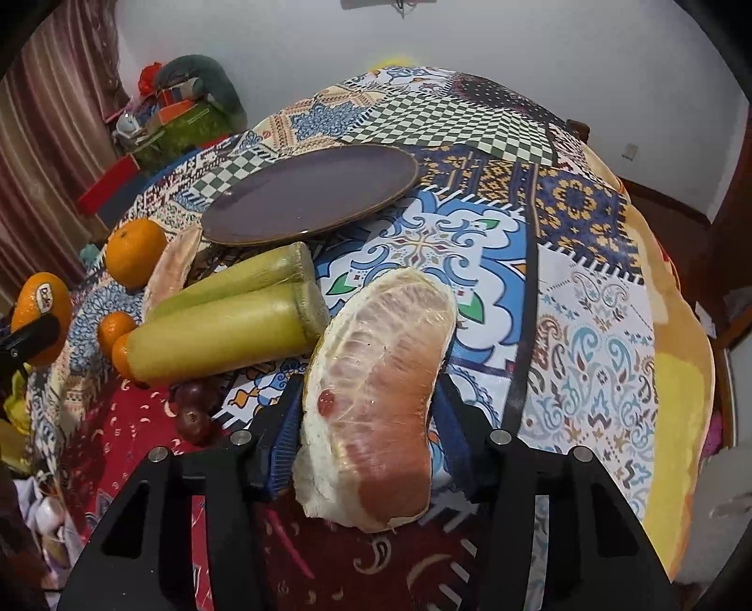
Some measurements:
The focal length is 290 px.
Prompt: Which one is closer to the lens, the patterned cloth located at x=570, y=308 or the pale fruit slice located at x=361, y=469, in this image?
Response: Pretty sure it's the pale fruit slice.

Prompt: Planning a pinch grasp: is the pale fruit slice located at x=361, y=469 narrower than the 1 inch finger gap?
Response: no

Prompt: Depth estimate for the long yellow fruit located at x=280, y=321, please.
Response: 4.9 inches.

